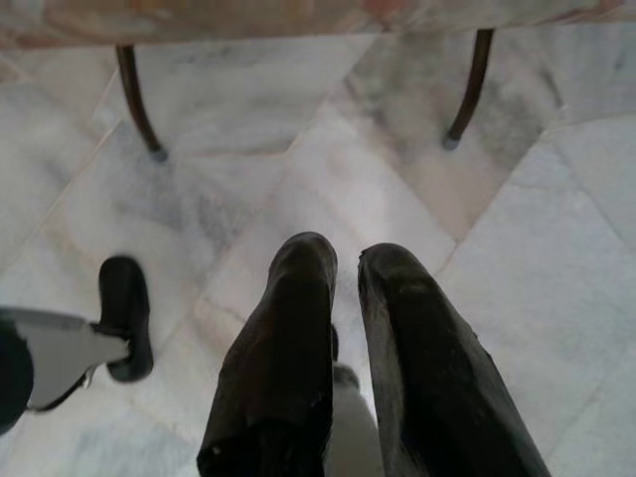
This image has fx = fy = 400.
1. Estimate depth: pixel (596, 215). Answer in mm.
about 651 mm
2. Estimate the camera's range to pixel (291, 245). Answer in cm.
about 9.3 cm
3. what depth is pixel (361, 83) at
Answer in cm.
about 65.9 cm
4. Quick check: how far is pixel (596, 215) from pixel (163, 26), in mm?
about 695 mm
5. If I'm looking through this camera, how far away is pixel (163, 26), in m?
about 0.378 m
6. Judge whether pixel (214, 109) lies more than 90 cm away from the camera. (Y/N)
N
